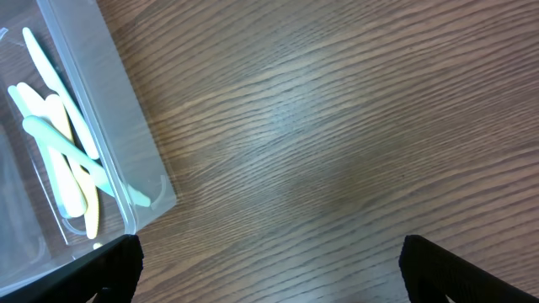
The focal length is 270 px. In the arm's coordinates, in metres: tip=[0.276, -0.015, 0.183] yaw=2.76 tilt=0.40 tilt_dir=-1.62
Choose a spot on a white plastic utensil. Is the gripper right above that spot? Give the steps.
White plastic utensil: pixel (44, 66)
Where the gripper would land: (293, 174)
Gap right in the picture ≈ -0.296 m
Gap up in the picture ≈ 0.120 m
Picture right, in the arm's axes = (cos(yaw), sin(yaw)) = (cos(2.76), sin(2.76)) = (-0.928, 0.372)
Picture up, in the arm's axes = (-sin(yaw), cos(yaw)) = (-0.372, -0.928)
Move = gap right × picture right + gap up × picture up = -0.296 × (-0.928, 0.372) + 0.120 × (-0.372, -0.928) = (0.230, -0.221) m
New position = tip + move = (0.276, -0.015) + (0.230, -0.221) = (0.506, -0.236) m
Distance to move = √(0.230² + (-0.221)²) = 0.319 m
Lined up (within 0.02 m)? 0.319 ≥ 0.02, so no
